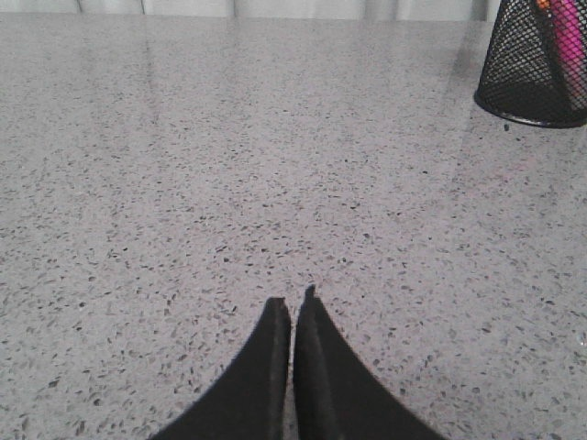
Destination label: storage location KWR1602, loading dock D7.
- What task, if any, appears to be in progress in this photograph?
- Possibly approaching a mesh holder; unclear
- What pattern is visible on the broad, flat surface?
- The surface has a fine pattern of dark speckles on a pale background.
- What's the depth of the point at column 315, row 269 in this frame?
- 19.4 centimetres
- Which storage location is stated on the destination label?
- The stated storage location is KWR1602.
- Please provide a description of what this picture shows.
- The picture shows a pale, speckled surface with the dark tips of a gripper at the bottom edge and a black mesh container holding brightly coloured items in the upper right corner.
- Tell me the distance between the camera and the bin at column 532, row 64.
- 30.8 centimetres
